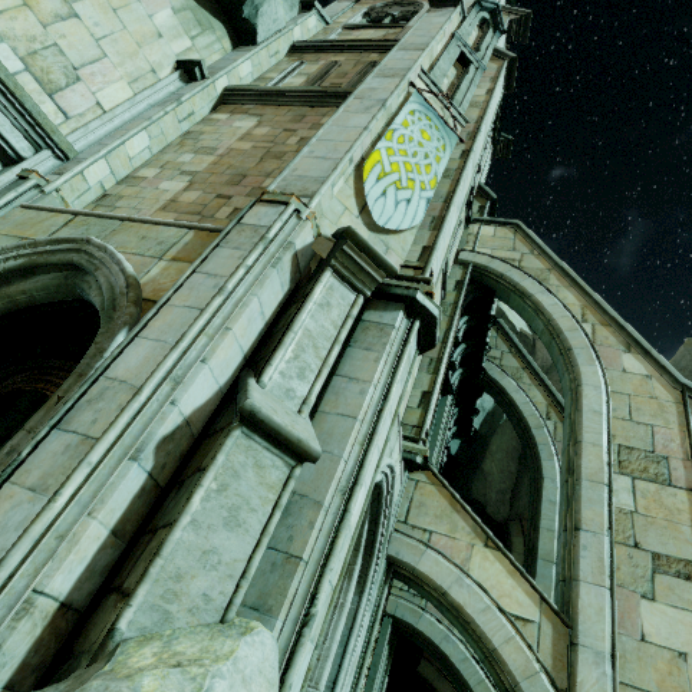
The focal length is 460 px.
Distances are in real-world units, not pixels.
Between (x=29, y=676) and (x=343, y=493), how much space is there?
2557 mm

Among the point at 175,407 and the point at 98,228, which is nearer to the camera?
the point at 175,407

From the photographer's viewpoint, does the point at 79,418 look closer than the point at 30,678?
No

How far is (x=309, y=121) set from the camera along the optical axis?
356 inches

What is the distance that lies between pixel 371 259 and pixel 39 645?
14.6ft

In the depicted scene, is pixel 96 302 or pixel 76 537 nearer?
pixel 76 537

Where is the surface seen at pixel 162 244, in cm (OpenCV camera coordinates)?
(-216, -120, 552)

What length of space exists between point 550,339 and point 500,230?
15.0 feet

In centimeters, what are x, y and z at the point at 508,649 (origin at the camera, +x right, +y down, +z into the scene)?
(245, 456, 680)

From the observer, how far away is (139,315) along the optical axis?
4623mm

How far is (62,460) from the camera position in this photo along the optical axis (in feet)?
11.1

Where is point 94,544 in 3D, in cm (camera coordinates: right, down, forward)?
(-176, 140, 326)

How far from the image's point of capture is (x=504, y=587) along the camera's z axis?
7.40m

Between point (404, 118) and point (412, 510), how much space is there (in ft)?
23.3

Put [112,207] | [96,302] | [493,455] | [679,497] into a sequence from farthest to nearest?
[493,455] > [679,497] > [112,207] > [96,302]

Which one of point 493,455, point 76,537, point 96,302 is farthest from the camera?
point 493,455

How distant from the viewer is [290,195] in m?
5.61

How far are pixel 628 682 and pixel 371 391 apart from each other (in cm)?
580

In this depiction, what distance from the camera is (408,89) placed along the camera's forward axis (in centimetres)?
892

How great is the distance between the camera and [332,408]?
194 inches

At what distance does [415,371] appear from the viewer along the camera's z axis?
1041 centimetres

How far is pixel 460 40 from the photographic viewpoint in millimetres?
11604

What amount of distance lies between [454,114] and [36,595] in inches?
406
